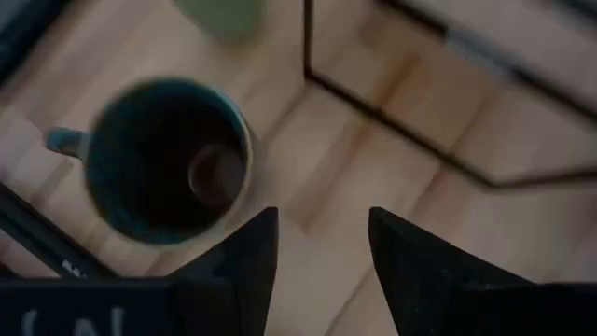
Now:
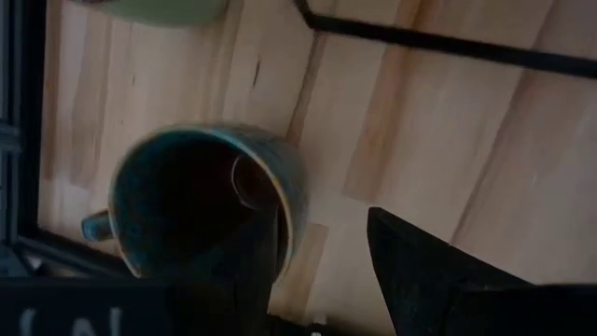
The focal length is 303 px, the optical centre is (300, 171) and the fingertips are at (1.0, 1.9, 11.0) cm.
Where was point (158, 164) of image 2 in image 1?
[161, 108]
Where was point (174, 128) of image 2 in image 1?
[192, 78]
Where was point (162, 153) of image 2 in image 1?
[168, 99]
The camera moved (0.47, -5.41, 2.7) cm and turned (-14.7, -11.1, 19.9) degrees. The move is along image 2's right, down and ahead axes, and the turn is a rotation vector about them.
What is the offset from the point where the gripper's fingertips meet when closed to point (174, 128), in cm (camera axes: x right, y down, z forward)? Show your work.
In image 1: (192, 78)
Lens distortion: small
Without the rotation = (192, 78) rotated by (14.7, 11.1, -19.9) degrees = (207, 30)
Disparity in y = 30 - 128 = -98 px
Pixels from centre = 30 - 171 = -141 px
Depth = (focal length * move down - pixels from centre * move ahead) / disparity = (303 * (-5.41) - (-141) * 2.7) / (-98) = (-1639.23 - (-380.7)) / (-98) = -1258.53 / (-98) = 12.8 cm
Right of the camera = (x - centre x) * depth / focal length = (174 - 300) * 12.8 / 303 = -5.3 cm
Down from the camera = (y - centre y) * depth / focal length = (128 - 171) * 12.8 / 303 = -1.8 cm
Offset = (right, down, depth) - fingertips = (-5.3, -1.8, 12.8) - (1.0, 1.9, 11.0) = (-6.3, -3.7, 1.8) cm
Between the fingers? no
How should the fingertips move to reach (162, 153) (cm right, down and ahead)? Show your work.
In image 1: (168, 99)
Lens distortion: small
Without the rotation = (168, 99) rotated by (14.7, 11.1, -19.9) degrees = (196, 62)
Disparity in y = 62 - 153 = -91 px
Pixels from centre = 62 - 171 = -109 px
Depth = (focal length * move down - pixels from centre * move ahead) / disparity = (303 * (-5.41) - (-109) * 2.7) / (-91) = (-1639.23 - (-294.3)) / (-91) = -1344.93 / (-91) = 14.8 cm
Right of the camera = (x - centre x) * depth / focal length = (162 - 300) * 14.8 / 303 = -6.7 cm
Down from the camera = (y - centre y) * depth / focal length = (153 - 171) * 14.8 / 303 = -0.9 cm
Offset = (right, down, depth) - fingertips = (-6.7, -0.9, 14.8) - (1.0, 1.9, 11.0) = (-7.7, -2.8, 3.8) cm
Between the fingers? no
